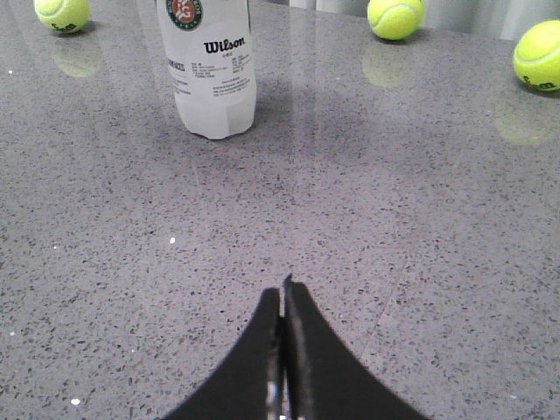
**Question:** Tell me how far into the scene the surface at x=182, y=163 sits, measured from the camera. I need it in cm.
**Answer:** 36.3 centimeters

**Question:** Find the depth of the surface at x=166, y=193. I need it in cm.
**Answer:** 33.3 centimeters

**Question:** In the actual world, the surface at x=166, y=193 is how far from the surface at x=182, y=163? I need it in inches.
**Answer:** 1.6 inches

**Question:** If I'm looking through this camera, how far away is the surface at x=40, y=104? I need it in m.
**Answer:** 0.448 meters

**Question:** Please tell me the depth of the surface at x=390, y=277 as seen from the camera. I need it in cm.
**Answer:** 26.6 centimeters

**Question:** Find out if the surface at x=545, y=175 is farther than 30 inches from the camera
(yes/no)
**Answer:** No

